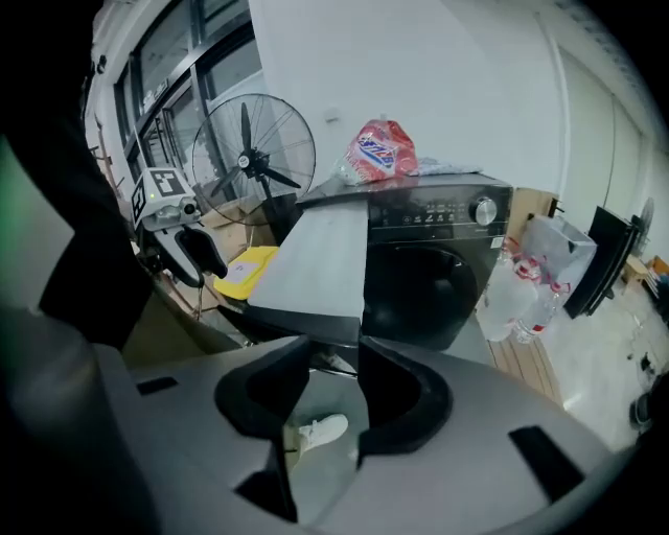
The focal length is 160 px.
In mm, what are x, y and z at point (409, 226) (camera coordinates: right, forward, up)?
(186, 360, 91)

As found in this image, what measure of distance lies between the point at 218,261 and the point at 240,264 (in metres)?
0.675

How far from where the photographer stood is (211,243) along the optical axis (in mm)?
213

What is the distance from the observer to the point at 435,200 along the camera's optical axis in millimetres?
312

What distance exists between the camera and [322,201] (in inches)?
15.94

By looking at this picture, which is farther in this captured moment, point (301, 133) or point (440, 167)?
point (301, 133)

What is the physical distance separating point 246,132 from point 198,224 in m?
0.824

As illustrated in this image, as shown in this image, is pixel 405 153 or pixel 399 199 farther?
pixel 405 153

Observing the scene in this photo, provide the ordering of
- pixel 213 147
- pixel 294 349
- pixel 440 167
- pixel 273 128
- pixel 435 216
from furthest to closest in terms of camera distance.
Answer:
pixel 213 147 > pixel 273 128 > pixel 440 167 > pixel 435 216 > pixel 294 349

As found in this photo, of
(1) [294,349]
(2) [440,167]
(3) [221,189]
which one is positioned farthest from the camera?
(3) [221,189]

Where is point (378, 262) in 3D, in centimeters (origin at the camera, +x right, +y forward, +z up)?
(12.1, 40.9, 0.1)

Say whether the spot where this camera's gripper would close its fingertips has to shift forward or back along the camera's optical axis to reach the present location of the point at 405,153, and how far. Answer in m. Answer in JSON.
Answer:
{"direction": "forward", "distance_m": 0.304}

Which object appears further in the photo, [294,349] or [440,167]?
[440,167]

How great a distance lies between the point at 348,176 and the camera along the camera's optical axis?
431 mm

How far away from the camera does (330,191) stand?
1.401 ft

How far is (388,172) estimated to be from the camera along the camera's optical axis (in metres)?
0.422

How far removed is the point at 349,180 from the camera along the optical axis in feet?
1.425

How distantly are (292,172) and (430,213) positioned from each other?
806 mm

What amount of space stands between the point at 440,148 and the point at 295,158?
93.1 cm

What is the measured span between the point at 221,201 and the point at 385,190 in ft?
6.516

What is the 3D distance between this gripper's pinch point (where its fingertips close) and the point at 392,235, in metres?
0.346

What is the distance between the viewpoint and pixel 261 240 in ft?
4.510

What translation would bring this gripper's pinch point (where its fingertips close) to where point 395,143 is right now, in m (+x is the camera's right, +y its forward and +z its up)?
(0.200, 0.294, 0.422)

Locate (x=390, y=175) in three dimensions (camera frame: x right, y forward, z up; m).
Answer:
(0.174, 0.430, 0.269)

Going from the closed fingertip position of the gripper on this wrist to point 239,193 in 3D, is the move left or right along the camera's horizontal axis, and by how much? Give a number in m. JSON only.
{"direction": "left", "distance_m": 1.022}

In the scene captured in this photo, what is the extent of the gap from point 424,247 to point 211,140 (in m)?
2.095

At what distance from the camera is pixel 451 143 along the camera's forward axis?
741mm
